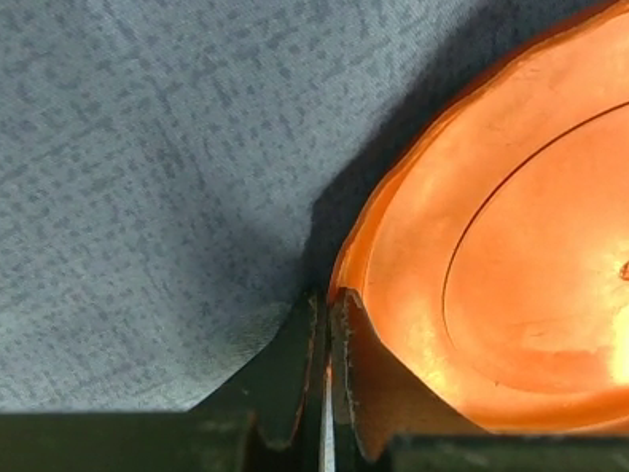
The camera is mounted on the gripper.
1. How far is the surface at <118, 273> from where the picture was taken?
4.8 inches
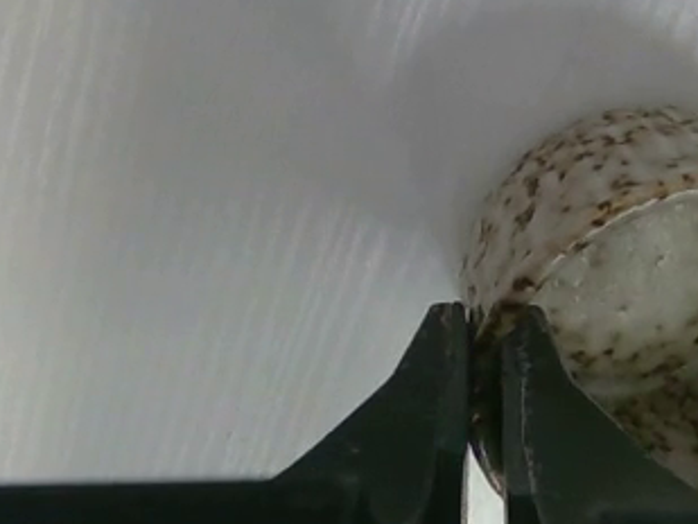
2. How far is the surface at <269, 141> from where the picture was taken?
6.0 inches
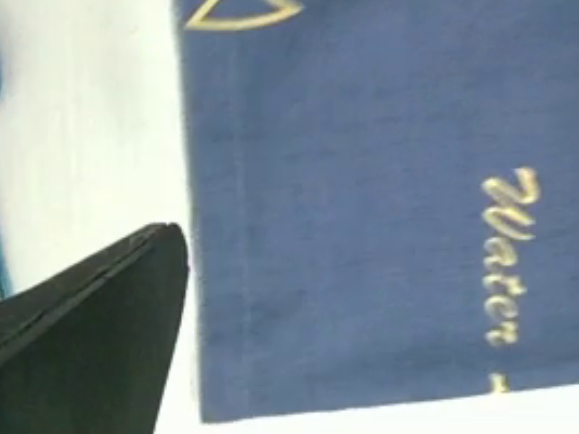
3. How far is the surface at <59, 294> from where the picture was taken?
4.5 inches
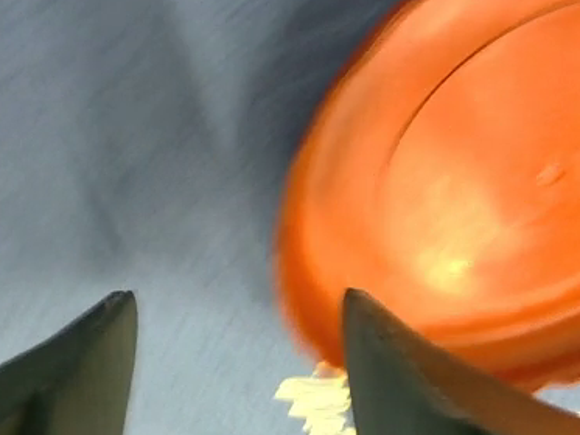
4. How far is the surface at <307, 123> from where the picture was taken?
6.0 inches
